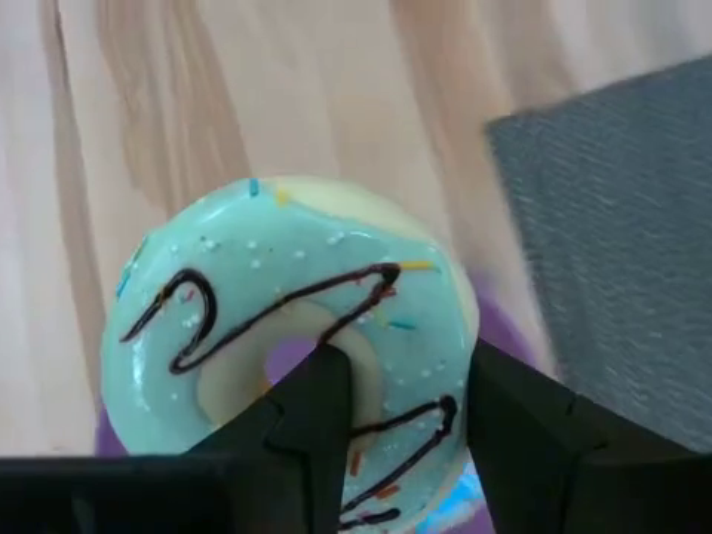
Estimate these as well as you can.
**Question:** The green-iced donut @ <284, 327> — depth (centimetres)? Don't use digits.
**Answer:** Nine centimetres

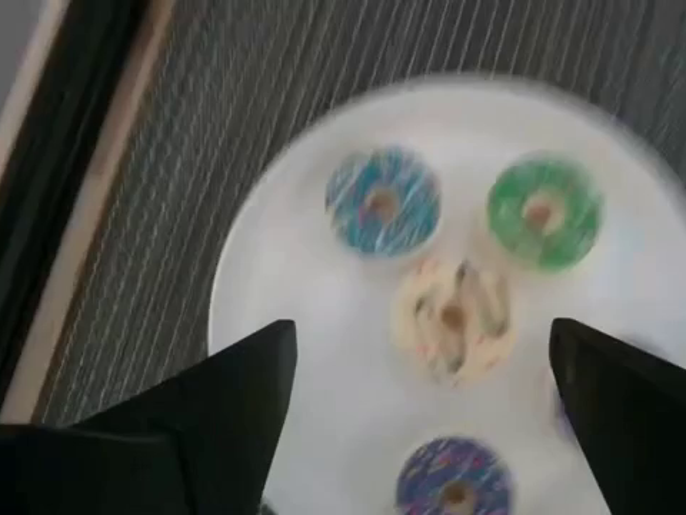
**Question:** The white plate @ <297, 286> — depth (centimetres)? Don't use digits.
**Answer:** Nineteen centimetres

